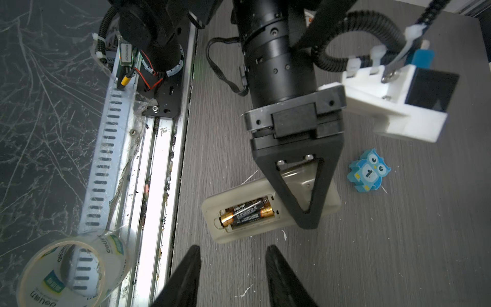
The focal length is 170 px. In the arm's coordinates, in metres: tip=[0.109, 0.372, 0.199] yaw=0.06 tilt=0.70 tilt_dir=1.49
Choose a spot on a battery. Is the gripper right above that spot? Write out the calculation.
Battery: pixel (237, 212)
Spot straight below the gripper: (222, 228)
Offset right in the picture: about 0.015 m
Offset up in the picture: about 0.014 m
Picture right, in the arm's axes = (cos(yaw), sin(yaw)) = (cos(0.06), sin(0.06)) = (0.998, 0.060)
Picture up, in the arm's axes = (-sin(yaw), cos(yaw)) = (-0.060, 0.998)
Move = offset right * picture right + offset up * picture up = 0.015 * (0.998, 0.060) + 0.014 * (-0.060, 0.998) = (0.014, 0.015) m
Goal = tip + move = (0.109, 0.372) + (0.014, 0.015) = (0.123, 0.387) m
Length of the move = sqrt(0.014^2 + 0.015^2) = 0.021 m
Lined up (within 0.02 m)? 0.021 >= 0.02, so no
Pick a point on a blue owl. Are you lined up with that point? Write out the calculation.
Blue owl: pixel (369, 168)
Spot straight below the gripper: (222, 228)
Offset right in the picture: about 0.270 m
Offset up in the picture: about 0.075 m
Picture right, in the arm's axes = (cos(yaw), sin(yaw)) = (cos(0.06), sin(0.06)) = (0.998, 0.060)
Picture up, in the arm's axes = (-sin(yaw), cos(yaw)) = (-0.060, 0.998)
Move = offset right * picture right + offset up * picture up = 0.270 * (0.998, 0.060) + 0.075 * (-0.060, 0.998) = (0.265, 0.091) m
Goal = tip + move = (0.109, 0.372) + (0.265, 0.091) = (0.374, 0.463) m
Length of the move = sqrt(0.265^2 + 0.091^2) = 0.280 m
Lined up (within 0.02 m)? 0.280 >= 0.02, so no
